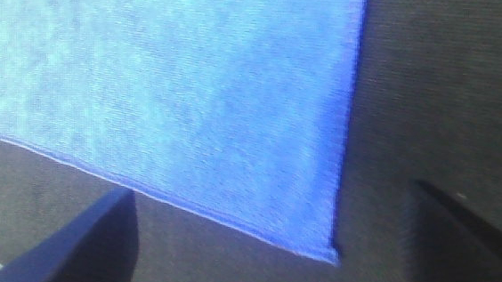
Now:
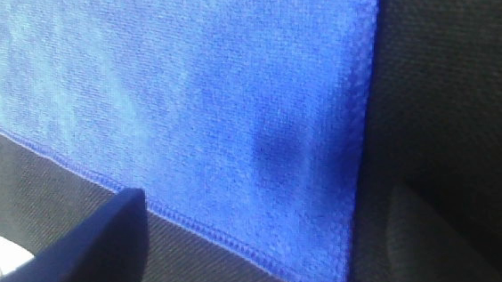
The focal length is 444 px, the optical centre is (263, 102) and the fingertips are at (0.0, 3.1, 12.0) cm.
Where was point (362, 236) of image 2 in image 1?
[343, 208]
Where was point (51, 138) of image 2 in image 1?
[74, 147]
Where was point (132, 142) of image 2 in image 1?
[155, 147]
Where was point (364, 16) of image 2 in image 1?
[350, 51]
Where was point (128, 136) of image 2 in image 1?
[152, 142]
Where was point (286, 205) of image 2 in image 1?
[286, 188]
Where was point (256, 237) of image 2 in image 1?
[260, 217]
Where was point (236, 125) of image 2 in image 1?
[249, 129]
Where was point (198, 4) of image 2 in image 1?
[227, 39]
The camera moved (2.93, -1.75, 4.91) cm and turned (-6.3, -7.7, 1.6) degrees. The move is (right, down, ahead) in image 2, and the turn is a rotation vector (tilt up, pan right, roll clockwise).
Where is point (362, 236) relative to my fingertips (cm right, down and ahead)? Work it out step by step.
Match in image 1: (343, 208)
Lens distortion: small
With the camera's turn undone = (343, 208) rotated by (6.3, 7.7, -1.6) degrees = (407, 157)
Shift in y = 157 - 236 = -79 px
Pixels from centre = 157 - 102 = 55 px
Depth = (focal length × move down - pixels from centre × move ahead) / shift = (444 × (-1.75) - 55 × 4.91) / (-79) = (-777 - 270.05) / (-79) = -1047.05 / (-79) = 13.3 cm
Right of the camera = (x - centre x) × depth / focal length = (362 - 263) × 13.3 / 444 = 3.0 cm
Down from the camera = (y - centre y) × depth / focal length = (236 - 102) × 13.3 / 444 = 4.0 cm
Offset = (right, down, depth) - fingertips = (3.0, 4.0, 13.3) - (0.0, 3.1, 12.0) = (3.0, 0.9, 1.3) cm
Between the fingers? maybe
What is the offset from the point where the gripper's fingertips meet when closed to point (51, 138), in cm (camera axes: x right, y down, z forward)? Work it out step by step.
Match in image 1: (74, 147)
Lens distortion: small
With the camera's turn undone = (74, 147) rotated by (6.3, 7.7, -1.6) degrees = (142, 101)
Shift in x = 142 - 51 = 91 px
Pixels from centre = 142 - 263 = -121 px
Depth = (focal length × move right - pixels from centre × move ahead) / shift = (444 × 2.93 - (-121) × 4.91) / 91 = (1300.92 - (-594.11)) / 91 = 1895.03 / 91 = 20.8 cm
Right of the camera = (x - centre x) × depth / focal length = (51 - 263) × 20.8 / 444 = -9.9 cm
Down from the camera = (y - centre y) × depth / focal length = (138 - 102) × 20.8 / 444 = 1.7 cm
Offset = (right, down, depth) - fingertips = (-9.9, 1.7, 20.8) - (0.0, 3.1, 12.0) = (-9.9, -1.4, 8.8) cm
Between the fingers? no
